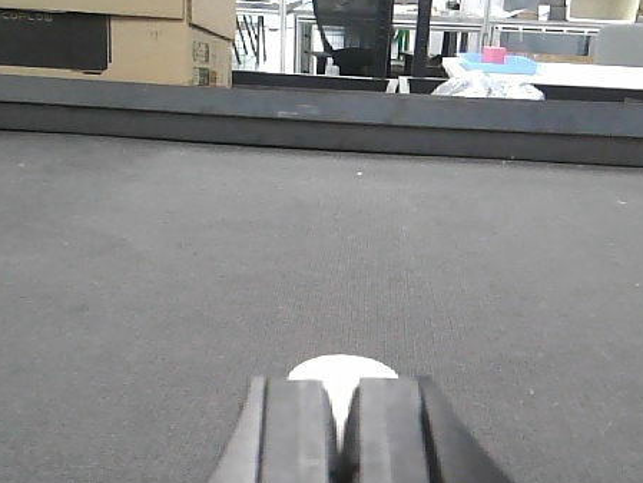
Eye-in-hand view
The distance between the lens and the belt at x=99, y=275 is 54.2 cm.
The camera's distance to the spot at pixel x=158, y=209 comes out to 69.8 cm.
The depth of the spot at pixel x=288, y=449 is 9.5 cm.
